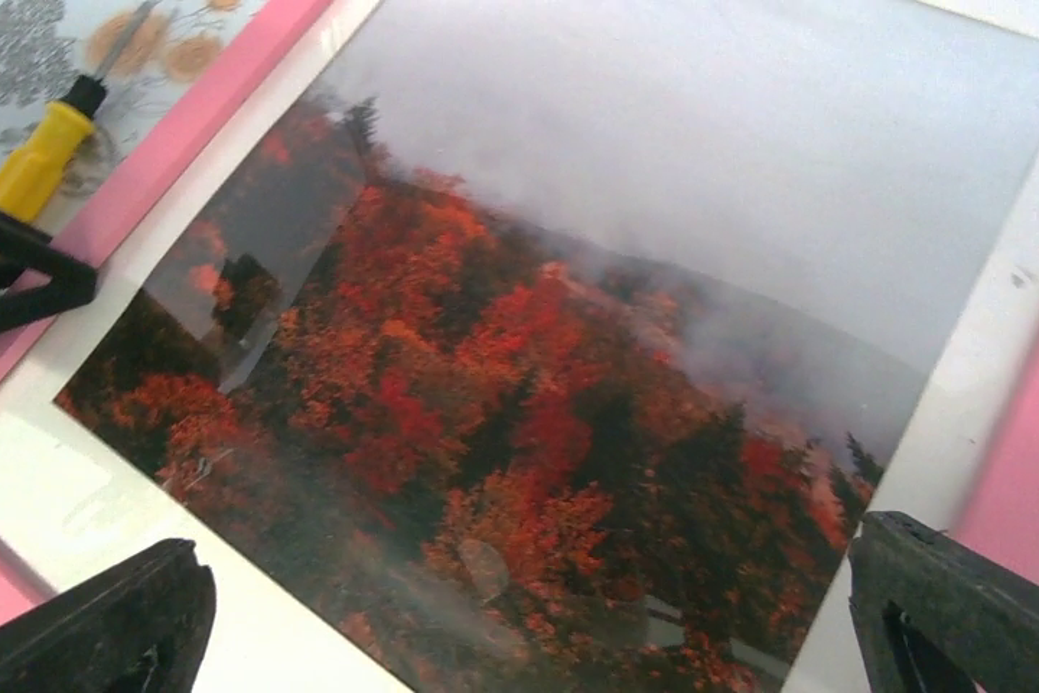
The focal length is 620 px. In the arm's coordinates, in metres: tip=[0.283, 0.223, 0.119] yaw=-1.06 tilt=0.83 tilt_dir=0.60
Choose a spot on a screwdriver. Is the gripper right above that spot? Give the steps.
Screwdriver: pixel (19, 191)
Where the gripper would land: (539, 586)
Offset right in the image: about -0.217 m
Offset up in the image: about 0.156 m
Image right, in the arm's axes = (cos(yaw), sin(yaw)) = (cos(-1.06), sin(-1.06)) = (0.489, -0.872)
Image up, in the arm's axes = (-sin(yaw), cos(yaw)) = (0.872, 0.489)
Move = offset right * image right + offset up * image up = -0.217 * (0.489, -0.872) + 0.156 * (0.872, 0.489) = (0.030, 0.266) m
New position = tip + move = (0.283, 0.223) + (0.030, 0.266) = (0.313, 0.489) m
Distance to move = sqrt(0.030^2 + 0.266^2) = 0.268 m
Lined up (within 0.02 m)? 0.268 >= 0.02, so no
